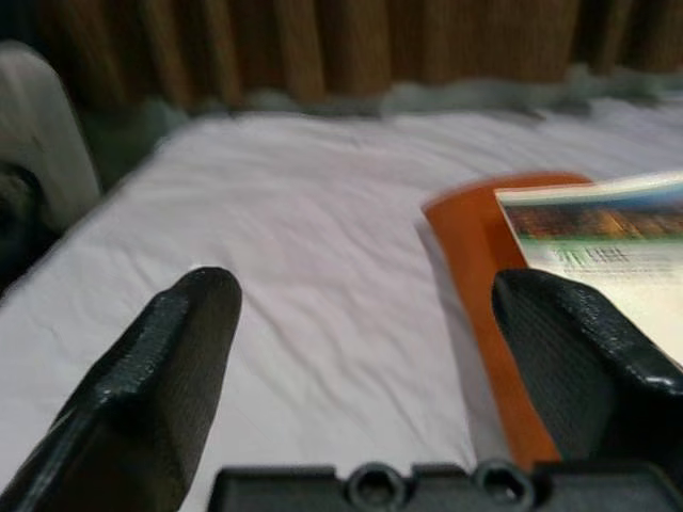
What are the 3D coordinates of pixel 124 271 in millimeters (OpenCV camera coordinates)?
(-299, 28, 592)

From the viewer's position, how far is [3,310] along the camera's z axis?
547 mm

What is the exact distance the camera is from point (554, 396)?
77mm

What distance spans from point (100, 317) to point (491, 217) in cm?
47.0

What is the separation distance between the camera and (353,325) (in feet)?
1.572

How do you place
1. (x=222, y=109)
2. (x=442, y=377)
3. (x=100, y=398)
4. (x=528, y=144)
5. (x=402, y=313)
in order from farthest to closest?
(x=222, y=109) → (x=528, y=144) → (x=402, y=313) → (x=442, y=377) → (x=100, y=398)

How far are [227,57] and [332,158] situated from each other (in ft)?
1.127

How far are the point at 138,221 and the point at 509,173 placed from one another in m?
0.655

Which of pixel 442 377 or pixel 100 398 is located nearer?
pixel 100 398

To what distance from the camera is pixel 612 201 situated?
426 millimetres

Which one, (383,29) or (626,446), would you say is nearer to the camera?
(626,446)

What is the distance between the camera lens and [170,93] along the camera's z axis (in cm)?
99.0

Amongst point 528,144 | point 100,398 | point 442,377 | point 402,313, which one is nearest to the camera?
point 100,398

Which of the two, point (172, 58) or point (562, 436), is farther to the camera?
point (172, 58)

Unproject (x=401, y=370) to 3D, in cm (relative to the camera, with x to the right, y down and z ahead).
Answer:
(5.9, 11.8, 42.4)

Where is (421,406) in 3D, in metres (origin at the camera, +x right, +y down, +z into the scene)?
(0.071, 0.140, 0.389)

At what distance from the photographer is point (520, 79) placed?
3.050 feet

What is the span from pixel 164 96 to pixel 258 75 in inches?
8.97

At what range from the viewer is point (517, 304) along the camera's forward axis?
90 mm

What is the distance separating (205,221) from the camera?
69.4 centimetres

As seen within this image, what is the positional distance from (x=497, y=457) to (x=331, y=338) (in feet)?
0.642

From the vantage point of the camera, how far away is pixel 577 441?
0.235ft

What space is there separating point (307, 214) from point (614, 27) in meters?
0.741
